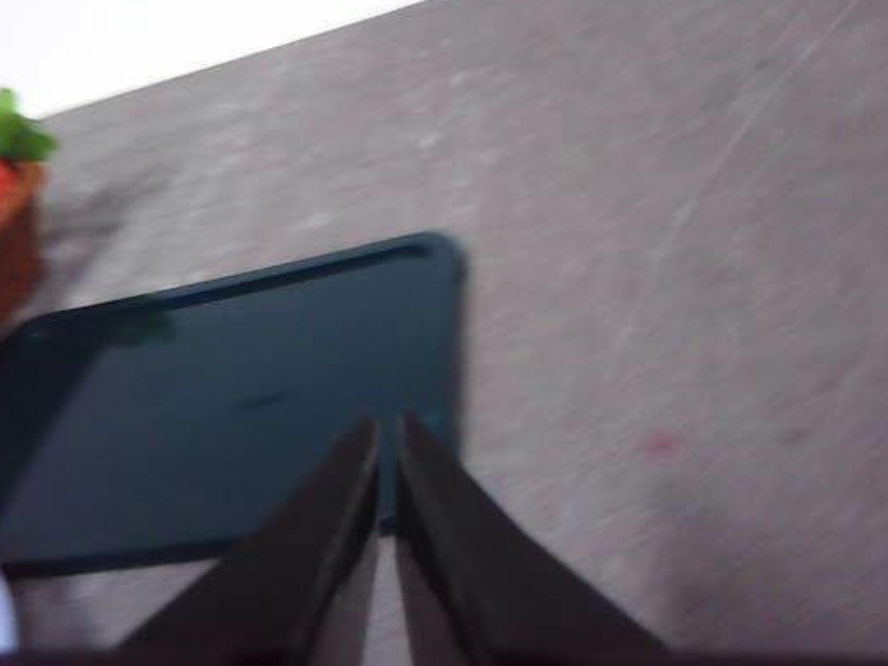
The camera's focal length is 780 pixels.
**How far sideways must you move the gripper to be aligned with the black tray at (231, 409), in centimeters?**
For the black tray at (231, 409): 6.4 centimeters left.

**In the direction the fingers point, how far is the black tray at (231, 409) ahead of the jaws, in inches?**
Still 6.9 inches.

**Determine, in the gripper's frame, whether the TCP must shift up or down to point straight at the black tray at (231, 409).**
Move the gripper down.

